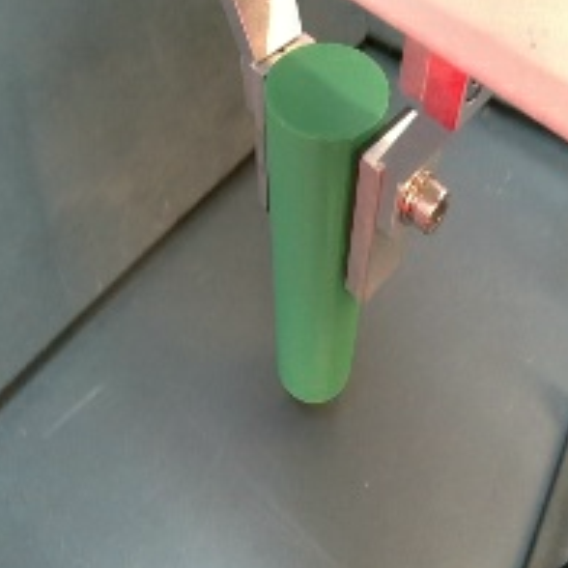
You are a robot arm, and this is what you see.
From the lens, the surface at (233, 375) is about 8 inches away.
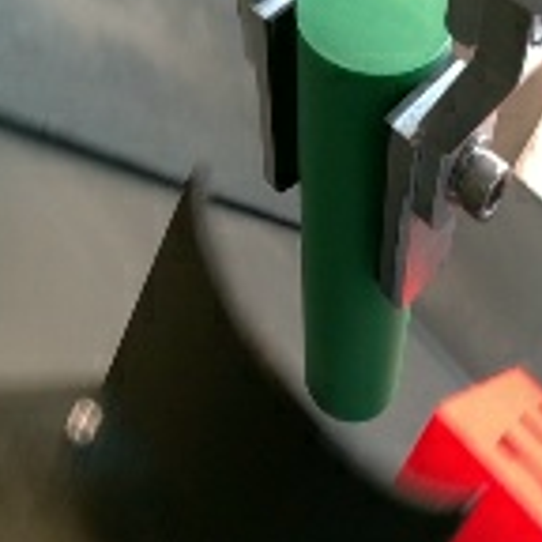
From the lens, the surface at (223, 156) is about 19 inches away.
